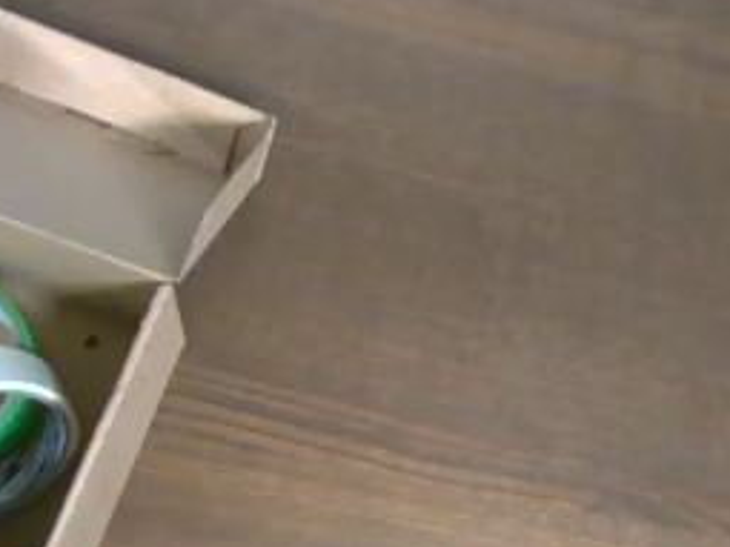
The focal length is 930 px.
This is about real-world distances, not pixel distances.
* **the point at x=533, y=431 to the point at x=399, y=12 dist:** 28.0 cm
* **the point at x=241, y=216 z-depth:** 54.9 cm
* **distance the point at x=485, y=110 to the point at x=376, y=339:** 16.8 cm
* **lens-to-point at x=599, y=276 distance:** 56.4 cm
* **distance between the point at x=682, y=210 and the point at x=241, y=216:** 27.8 cm
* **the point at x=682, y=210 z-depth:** 58.7 cm
